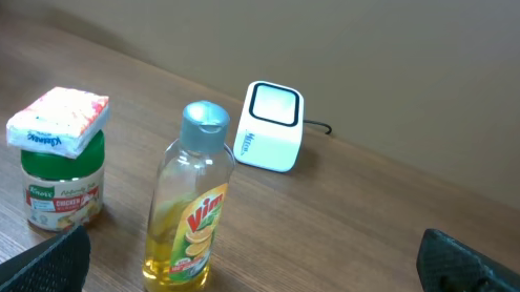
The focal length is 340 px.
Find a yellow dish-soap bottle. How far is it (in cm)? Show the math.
Pixel: (198, 164)
Opposite edges: (154, 194), (220, 210)
Span in the image = √((220 − 154)² + (210 − 194)²) = 68 px
True span ≈ 4.8 cm
Depth = focal length × true span / span in the image = 340 × 4.8 / 68 = 24.0 cm
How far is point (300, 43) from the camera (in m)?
0.61
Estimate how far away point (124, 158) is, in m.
0.43
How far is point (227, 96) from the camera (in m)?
0.69
